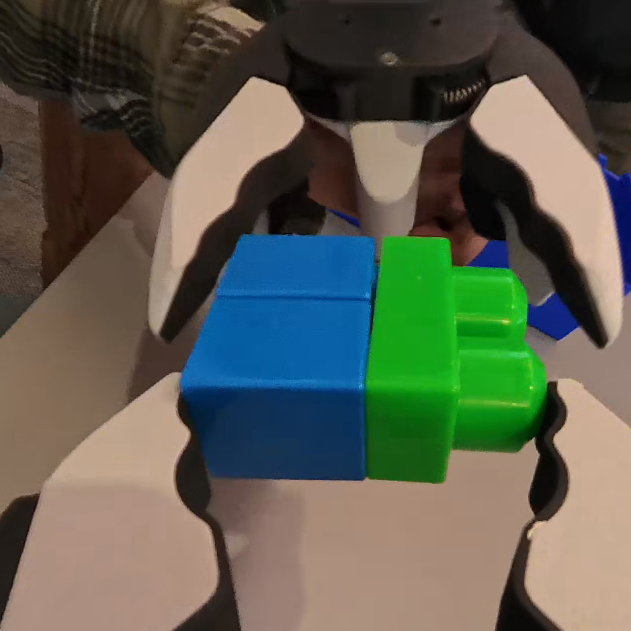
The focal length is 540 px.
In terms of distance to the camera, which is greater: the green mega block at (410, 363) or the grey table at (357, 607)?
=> the grey table
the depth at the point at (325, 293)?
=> 13.3 centimetres
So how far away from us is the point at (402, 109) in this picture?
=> 19.8 centimetres
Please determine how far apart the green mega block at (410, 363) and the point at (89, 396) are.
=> 26.8 centimetres
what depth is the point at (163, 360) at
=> 36.3 centimetres
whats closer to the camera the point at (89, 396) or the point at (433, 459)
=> the point at (433, 459)
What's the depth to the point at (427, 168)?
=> 22.5 centimetres
